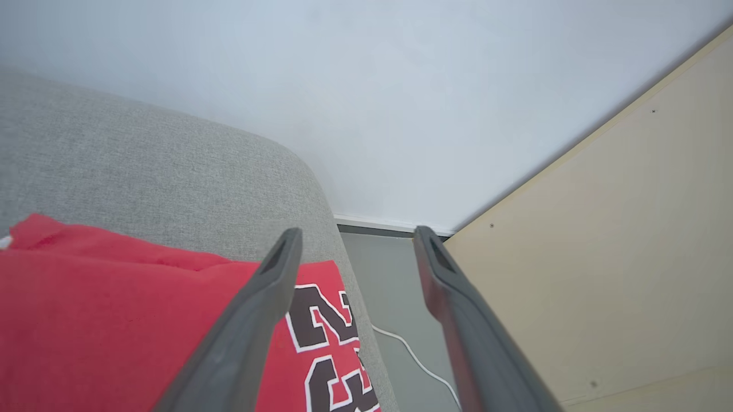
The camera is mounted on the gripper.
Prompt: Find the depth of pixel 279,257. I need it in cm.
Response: 9.3 cm.

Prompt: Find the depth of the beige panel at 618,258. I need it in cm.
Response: 65.2 cm.

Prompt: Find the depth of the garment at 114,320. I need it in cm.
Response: 11.5 cm.

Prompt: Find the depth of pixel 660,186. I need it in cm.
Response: 60.0 cm.

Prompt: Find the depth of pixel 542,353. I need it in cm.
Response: 76.7 cm.

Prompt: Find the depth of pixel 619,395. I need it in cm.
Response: 62.7 cm.

